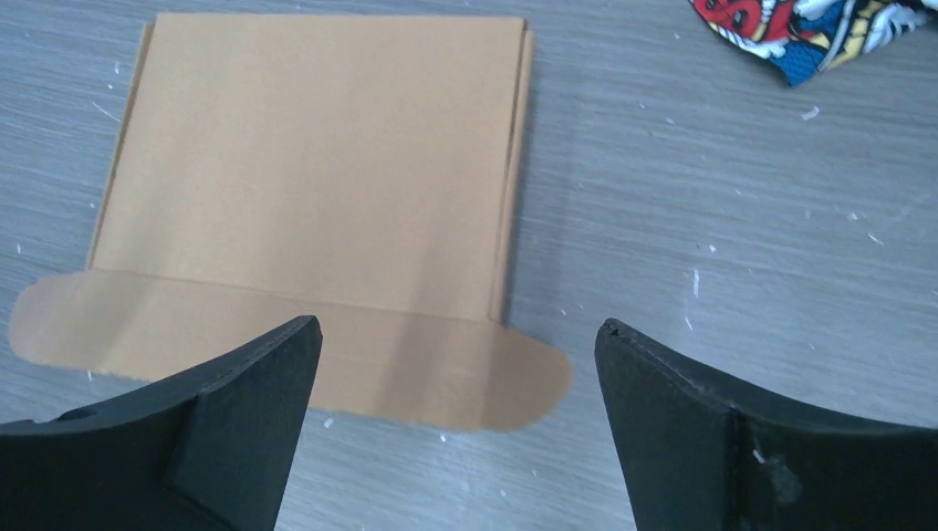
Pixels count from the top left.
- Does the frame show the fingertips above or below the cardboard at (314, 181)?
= below
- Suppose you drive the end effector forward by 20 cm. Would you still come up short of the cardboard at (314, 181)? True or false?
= false
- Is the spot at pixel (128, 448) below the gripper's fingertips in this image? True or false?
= true
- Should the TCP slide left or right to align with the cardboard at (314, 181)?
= left
